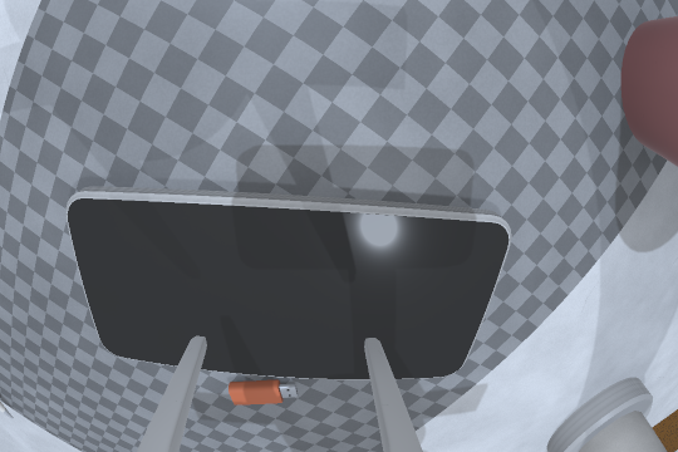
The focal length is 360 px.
Input: In the end effector frame, what up/down move lines me up with the phone?
Output: Up 9 mm.
Input: What side-to-side motion aligns the claw with the plug?
Output: Left 13 mm.
Input: Camera view: pixel (608, 93) left or right of the gripper?
Output: Right.
